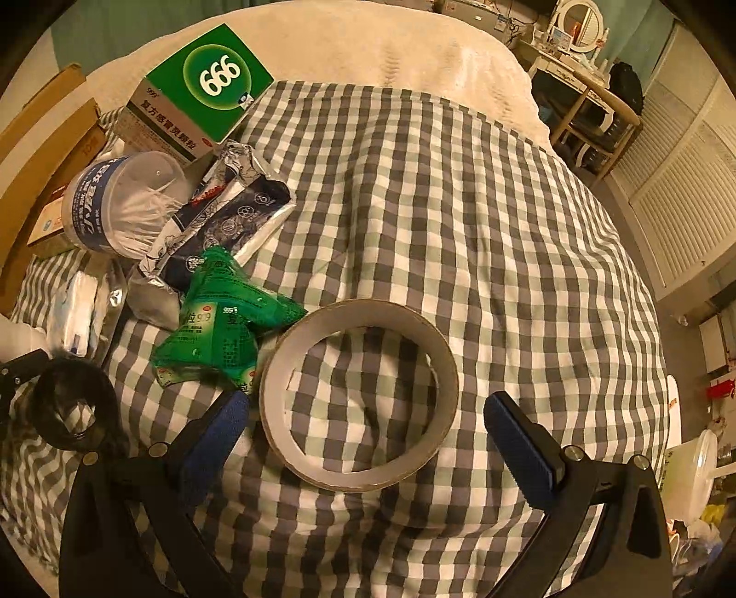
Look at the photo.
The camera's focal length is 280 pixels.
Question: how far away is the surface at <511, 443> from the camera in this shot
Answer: 8.0cm.

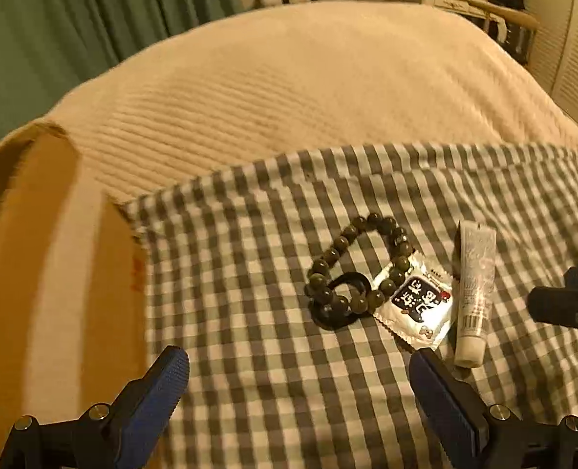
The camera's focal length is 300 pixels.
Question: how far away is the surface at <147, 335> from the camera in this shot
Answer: 20.7cm.

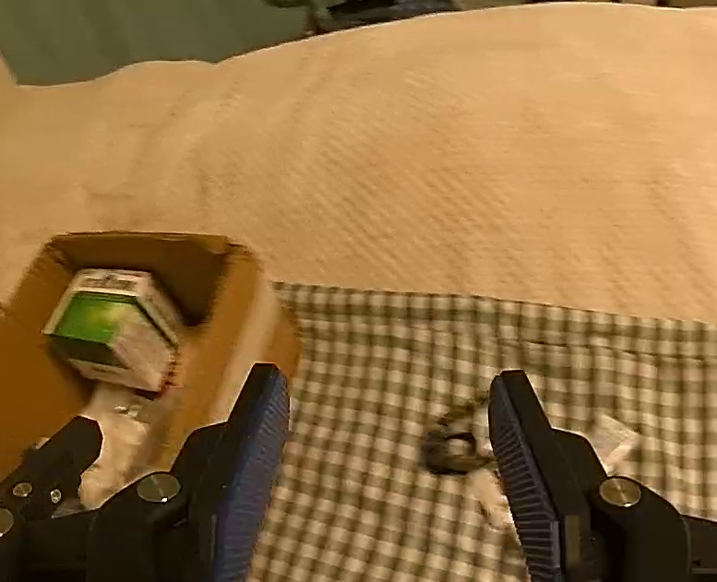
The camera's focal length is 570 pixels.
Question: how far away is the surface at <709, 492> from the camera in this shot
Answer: 33.0cm.

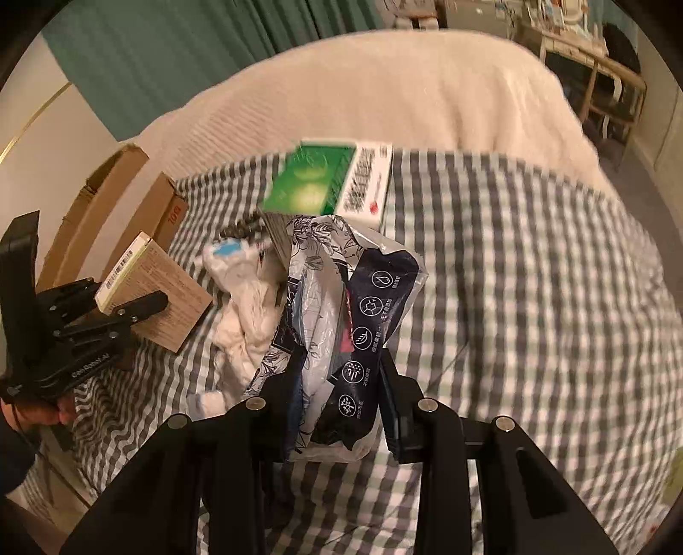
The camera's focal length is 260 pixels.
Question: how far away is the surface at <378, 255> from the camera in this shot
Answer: 10.9cm.

